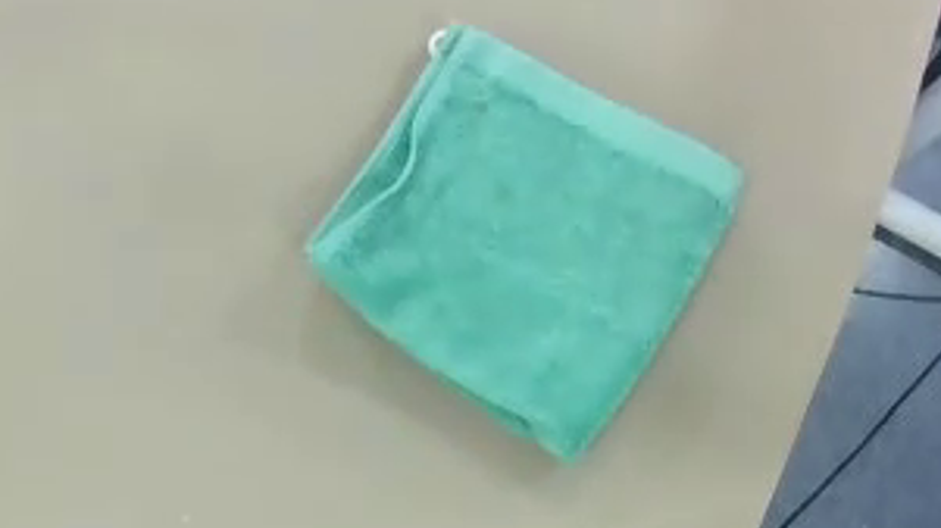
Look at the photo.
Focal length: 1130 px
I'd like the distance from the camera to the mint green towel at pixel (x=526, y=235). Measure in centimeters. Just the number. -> 56.0
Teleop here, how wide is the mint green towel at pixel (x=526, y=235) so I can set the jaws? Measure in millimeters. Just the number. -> 172
